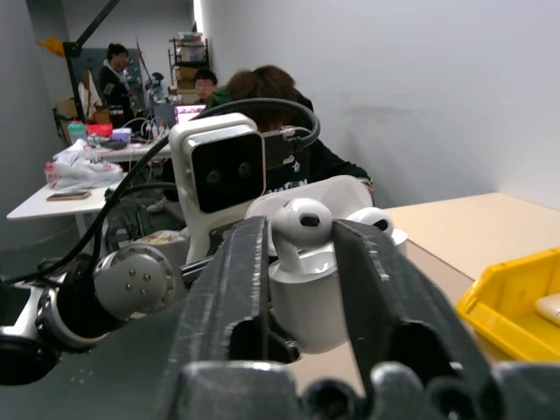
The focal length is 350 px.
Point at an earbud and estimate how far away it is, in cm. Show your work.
Pixel: (302, 223)
Opposite edges: (275, 213), (316, 248)
Apparent span = sqrt((316 - 275)**2 + (248 - 213)**2) = 54 px
Actual span ~ 1.7 cm
Depth = focal length * actual span / apparent span = 350 * 1.7 / 54 = 11.0 cm
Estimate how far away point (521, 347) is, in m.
0.309
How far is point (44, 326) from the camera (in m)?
0.258
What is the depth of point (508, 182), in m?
0.810
